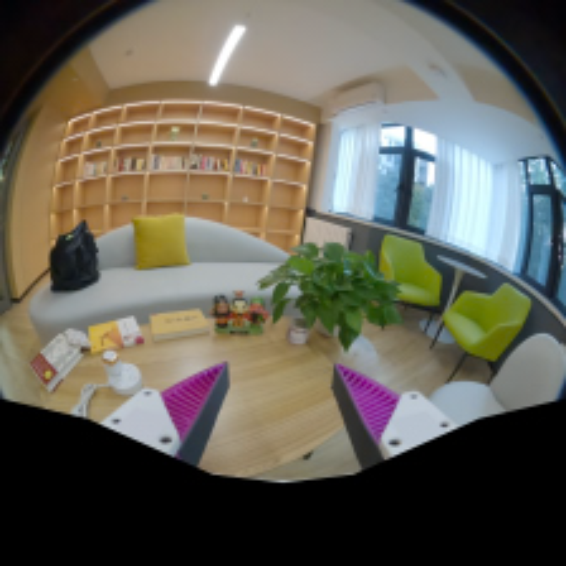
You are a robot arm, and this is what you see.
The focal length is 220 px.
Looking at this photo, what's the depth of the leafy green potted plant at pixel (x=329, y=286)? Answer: Around 64.8 centimeters.
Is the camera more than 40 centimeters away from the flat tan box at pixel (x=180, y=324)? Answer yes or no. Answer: Yes
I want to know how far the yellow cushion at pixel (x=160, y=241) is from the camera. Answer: About 129.4 centimeters from the camera.
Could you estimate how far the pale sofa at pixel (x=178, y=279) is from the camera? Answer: Approximately 119.5 centimeters.
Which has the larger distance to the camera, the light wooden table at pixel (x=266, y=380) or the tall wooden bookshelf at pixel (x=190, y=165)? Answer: That's the tall wooden bookshelf.
